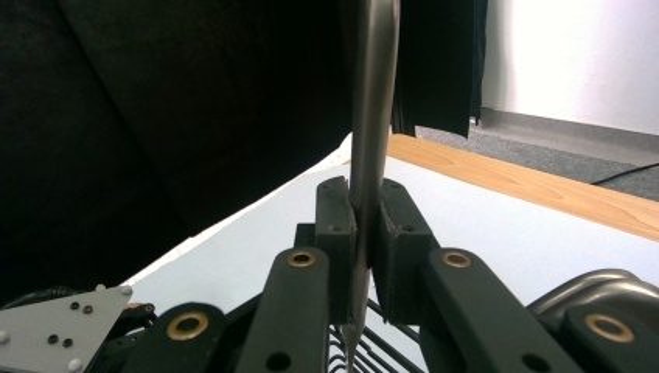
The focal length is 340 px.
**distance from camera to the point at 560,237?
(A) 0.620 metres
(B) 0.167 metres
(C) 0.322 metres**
C

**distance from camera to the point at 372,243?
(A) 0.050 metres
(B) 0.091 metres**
B

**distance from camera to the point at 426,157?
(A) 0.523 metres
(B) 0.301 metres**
A

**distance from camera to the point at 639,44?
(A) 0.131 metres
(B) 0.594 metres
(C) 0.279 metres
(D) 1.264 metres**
D

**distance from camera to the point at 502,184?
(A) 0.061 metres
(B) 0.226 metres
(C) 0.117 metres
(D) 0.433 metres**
D

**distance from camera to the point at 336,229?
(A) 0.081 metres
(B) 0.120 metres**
A

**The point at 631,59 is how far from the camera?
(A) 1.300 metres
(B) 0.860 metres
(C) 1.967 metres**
A

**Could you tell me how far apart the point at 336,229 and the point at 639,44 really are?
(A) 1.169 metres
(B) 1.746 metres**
B

